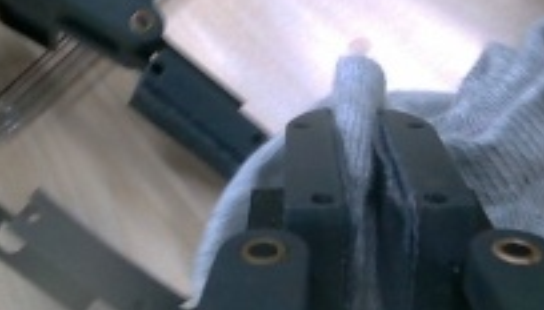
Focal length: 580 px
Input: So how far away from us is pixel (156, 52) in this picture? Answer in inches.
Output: 5.5 in
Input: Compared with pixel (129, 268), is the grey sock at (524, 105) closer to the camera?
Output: Yes
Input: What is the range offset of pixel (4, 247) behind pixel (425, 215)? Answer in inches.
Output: 2.3 in
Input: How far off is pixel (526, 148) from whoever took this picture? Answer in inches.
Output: 3.3 in
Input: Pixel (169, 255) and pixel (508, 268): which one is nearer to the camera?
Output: Pixel (508, 268)
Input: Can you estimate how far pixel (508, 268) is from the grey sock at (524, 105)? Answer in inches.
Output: 1.2 in
